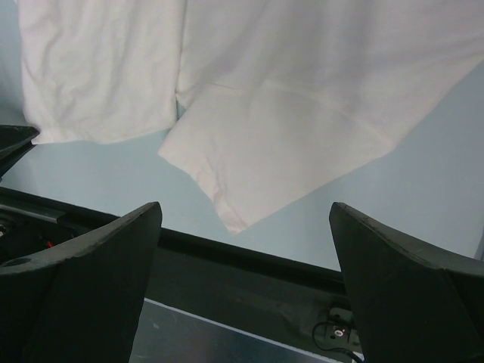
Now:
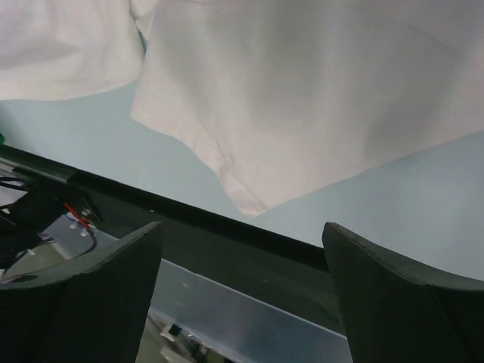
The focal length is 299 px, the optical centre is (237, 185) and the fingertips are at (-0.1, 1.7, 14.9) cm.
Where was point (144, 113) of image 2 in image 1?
[169, 151]
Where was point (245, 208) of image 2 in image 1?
[231, 226]
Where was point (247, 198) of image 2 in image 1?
[232, 218]
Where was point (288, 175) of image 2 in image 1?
[263, 200]
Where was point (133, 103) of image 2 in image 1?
[163, 144]
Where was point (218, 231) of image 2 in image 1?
[200, 256]
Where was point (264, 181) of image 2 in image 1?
[246, 205]
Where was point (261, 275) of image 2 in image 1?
[234, 296]
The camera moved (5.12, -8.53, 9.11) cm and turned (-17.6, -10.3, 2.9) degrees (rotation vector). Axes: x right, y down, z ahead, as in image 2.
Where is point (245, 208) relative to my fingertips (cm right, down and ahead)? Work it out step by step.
Match in image 1: (231, 226)
Lens distortion: small
Without the rotation = (231, 226) rotated by (17.6, 10.3, -2.9) degrees = (285, 132)
Disparity in y = 132 - 208 = -76 px
Pixels from centre = 132 - 185 = -53 px
Depth = (focal length * move down - pixels from centre * move ahead) / disparity = (299 * (-8.53) - (-53) * 9.11) / (-76) = (-2550.47 - (-482.83)) / (-76) = -2067.64 / (-76) = 27.2 cm
Right of the camera = (x - centre x) * depth / focal length = (245 - 237) * 27.2 / 299 = 0.7 cm
Down from the camera = (y - centre y) * depth / focal length = (208 - 185) * 27.2 / 299 = 2.1 cm
Offset = (right, down, depth) - fingertips = (0.7, 2.1, 27.2) - (-0.1, 1.7, 14.9) = (0.8, 0.4, 12.3) cm
Between the fingers? no
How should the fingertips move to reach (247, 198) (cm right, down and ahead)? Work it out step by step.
Match in image 1: (232, 218)
Lens distortion: small
Without the rotation = (232, 218) rotated by (17.6, 10.3, -2.9) degrees = (286, 124)
Disparity in y = 124 - 198 = -74 px
Pixels from centre = 124 - 185 = -61 px
Depth = (focal length * move down - pixels from centre * move ahead) / disparity = (299 * (-8.53) - (-61) * 9.11) / (-74) = (-2550.47 - (-555.71)) / (-74) = -1994.76 / (-74) = 27.0 cm
Right of the camera = (x - centre x) * depth / focal length = (247 - 237) * 27.0 / 299 = 0.9 cm
Down from the camera = (y - centre y) * depth / focal length = (198 - 185) * 27.0 / 299 = 1.2 cm
Offset = (right, down, depth) - fingertips = (0.9, 1.2, 27.0) - (-0.1, 1.7, 14.9) = (1.0, -0.5, 12.1) cm
Between the fingers? no
